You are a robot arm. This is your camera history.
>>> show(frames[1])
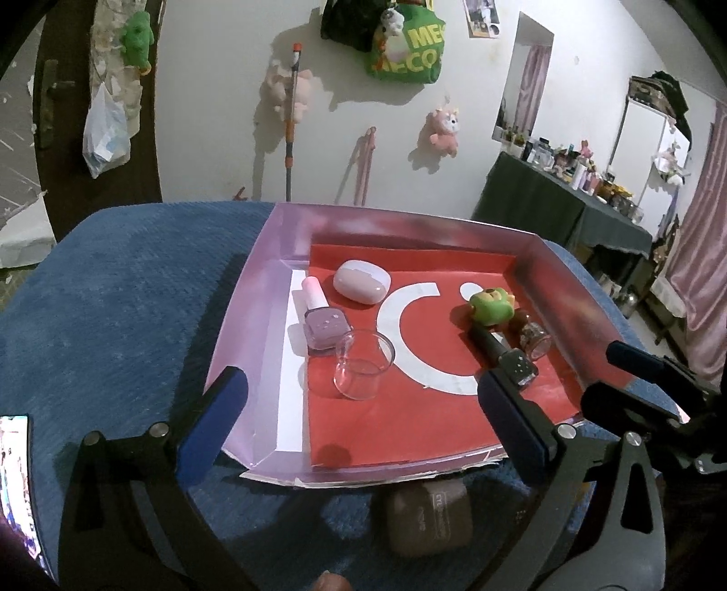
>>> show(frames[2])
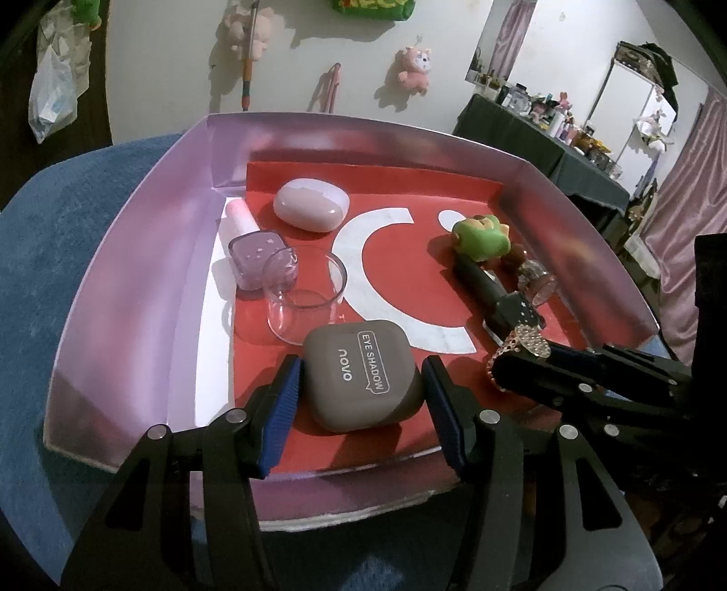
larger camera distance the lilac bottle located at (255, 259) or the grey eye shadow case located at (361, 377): The lilac bottle
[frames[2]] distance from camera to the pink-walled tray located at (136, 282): 9cm
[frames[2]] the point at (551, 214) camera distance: 23cm
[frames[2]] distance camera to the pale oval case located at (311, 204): 18cm
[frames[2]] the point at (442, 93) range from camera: 117cm
